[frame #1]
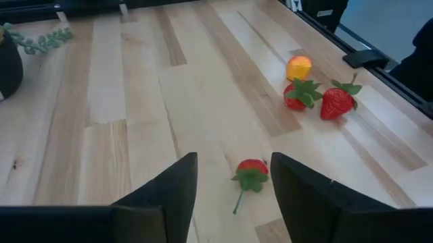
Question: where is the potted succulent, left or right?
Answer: Left.

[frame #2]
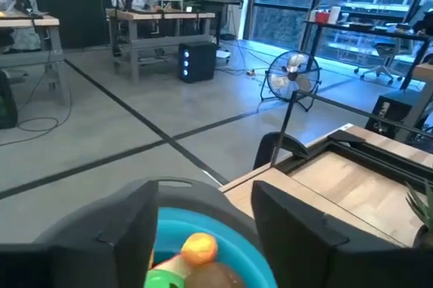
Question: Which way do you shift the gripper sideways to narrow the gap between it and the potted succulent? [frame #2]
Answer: Right.

